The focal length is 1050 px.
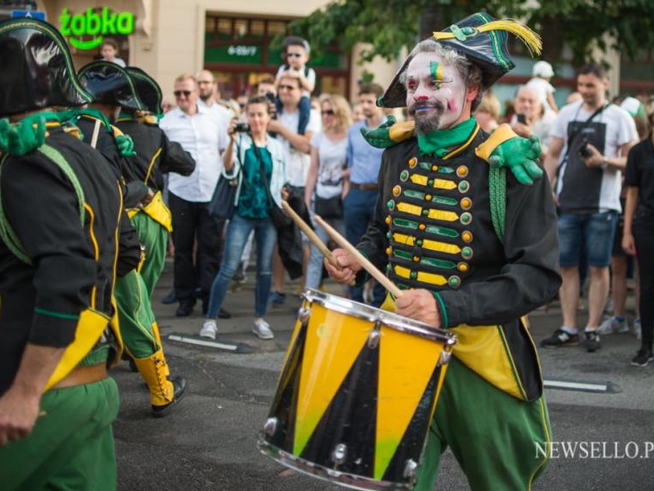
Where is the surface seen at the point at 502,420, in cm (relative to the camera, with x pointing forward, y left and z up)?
(355, -59, -59)

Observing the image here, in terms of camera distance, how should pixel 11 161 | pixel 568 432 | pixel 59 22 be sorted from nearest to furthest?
1. pixel 11 161
2. pixel 568 432
3. pixel 59 22

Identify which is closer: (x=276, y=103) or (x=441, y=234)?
(x=441, y=234)

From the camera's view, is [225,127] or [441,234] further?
[225,127]

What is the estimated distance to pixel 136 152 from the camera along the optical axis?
274 inches

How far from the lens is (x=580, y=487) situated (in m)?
5.24

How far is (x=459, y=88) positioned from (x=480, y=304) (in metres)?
0.79

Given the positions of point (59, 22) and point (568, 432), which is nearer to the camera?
point (568, 432)

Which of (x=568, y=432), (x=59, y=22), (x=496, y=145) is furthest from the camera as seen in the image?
(x=59, y=22)

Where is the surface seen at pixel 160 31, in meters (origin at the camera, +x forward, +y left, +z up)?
(20.75, 3.28, 4.21)

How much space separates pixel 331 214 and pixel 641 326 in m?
3.09

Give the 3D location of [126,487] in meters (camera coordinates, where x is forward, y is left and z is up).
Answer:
(5.10, 0.97, -1.17)

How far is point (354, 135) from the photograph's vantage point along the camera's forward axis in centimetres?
940

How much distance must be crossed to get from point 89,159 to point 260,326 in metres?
5.64

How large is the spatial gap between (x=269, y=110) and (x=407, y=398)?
6398mm

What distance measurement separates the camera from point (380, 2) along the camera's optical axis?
49.9 feet

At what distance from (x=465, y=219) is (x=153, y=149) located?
3.89 metres

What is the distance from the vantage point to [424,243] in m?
3.63

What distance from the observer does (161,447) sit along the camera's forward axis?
573 cm

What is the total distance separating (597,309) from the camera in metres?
8.59

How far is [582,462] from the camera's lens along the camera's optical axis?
18.6 ft

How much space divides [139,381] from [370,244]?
3.59 meters

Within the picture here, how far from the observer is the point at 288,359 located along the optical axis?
3.29 meters
